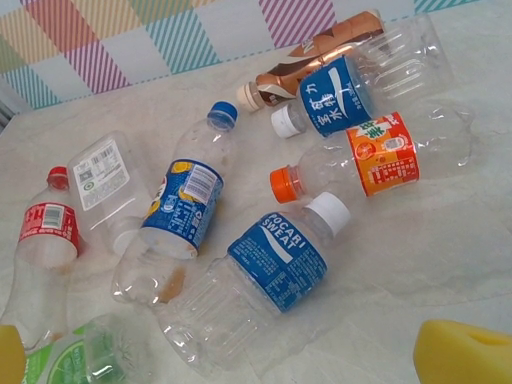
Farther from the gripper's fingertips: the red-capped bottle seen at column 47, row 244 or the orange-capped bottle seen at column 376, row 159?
the red-capped bottle
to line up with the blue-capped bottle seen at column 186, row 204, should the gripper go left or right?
left
